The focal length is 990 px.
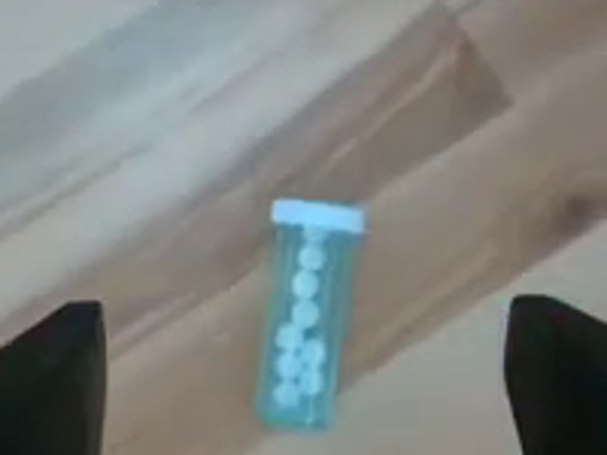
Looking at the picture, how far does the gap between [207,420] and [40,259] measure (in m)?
0.070

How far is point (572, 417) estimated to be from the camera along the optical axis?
9.3cm

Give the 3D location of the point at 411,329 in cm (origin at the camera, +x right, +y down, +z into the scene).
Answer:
(3.1, 3.0, 29.9)

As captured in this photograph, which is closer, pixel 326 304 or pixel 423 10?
pixel 326 304

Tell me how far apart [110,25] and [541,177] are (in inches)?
5.54

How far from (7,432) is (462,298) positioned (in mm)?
238

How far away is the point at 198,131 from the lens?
302 mm

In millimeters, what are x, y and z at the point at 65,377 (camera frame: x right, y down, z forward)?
(-21, 13, 85)

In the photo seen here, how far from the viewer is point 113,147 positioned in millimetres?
301

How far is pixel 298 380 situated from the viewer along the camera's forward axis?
0.285 metres

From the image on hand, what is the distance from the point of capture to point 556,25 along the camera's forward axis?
1.013ft

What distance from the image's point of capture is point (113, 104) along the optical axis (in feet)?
0.990

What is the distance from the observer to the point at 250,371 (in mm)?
296

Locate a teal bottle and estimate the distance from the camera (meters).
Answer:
(305,313), 0.284 meters

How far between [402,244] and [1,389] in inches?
8.97

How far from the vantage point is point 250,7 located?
30.6cm
